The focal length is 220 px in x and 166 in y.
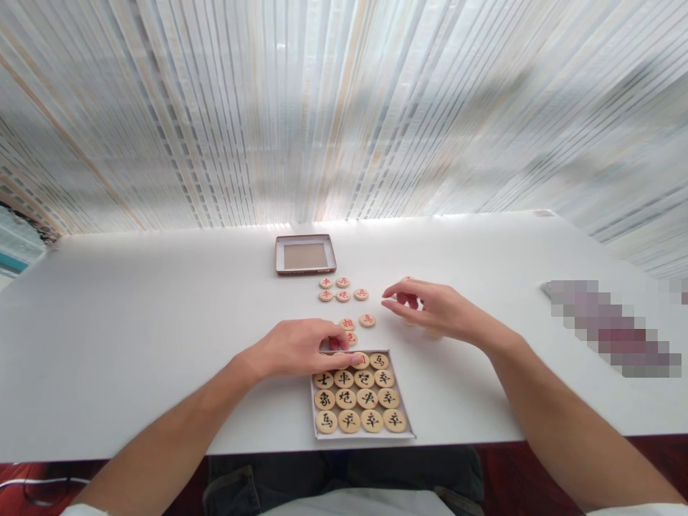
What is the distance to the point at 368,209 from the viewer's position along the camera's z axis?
21.98 inches

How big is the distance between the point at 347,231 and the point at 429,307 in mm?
332

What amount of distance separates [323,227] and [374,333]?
34.1cm

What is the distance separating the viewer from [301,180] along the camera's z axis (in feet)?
1.404

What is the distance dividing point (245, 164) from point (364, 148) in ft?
0.686

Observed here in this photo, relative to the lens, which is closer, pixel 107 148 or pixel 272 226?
pixel 107 148

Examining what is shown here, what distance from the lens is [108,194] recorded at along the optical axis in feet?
1.236

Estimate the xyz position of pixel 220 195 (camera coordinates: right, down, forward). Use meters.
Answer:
(-0.256, -0.173, 0.425)

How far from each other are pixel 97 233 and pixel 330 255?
1.973 ft

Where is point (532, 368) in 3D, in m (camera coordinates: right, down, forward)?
(0.193, 0.153, 0.278)

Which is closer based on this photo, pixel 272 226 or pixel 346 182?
pixel 346 182

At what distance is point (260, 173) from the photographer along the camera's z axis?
39.4 centimetres

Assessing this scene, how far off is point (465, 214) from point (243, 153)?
1.818 feet

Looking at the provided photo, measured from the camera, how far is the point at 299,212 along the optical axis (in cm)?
52.1

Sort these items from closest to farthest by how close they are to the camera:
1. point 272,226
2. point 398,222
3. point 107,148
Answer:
point 107,148, point 272,226, point 398,222

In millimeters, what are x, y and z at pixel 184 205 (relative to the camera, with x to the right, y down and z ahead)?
(-355, -155, 440)

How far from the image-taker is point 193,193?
0.409m

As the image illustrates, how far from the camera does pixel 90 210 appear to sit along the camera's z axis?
0.407 meters

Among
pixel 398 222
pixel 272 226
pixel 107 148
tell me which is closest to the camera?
pixel 107 148

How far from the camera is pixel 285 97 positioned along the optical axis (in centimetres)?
29.1

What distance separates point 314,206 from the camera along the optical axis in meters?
0.506

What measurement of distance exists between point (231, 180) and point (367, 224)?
343 mm
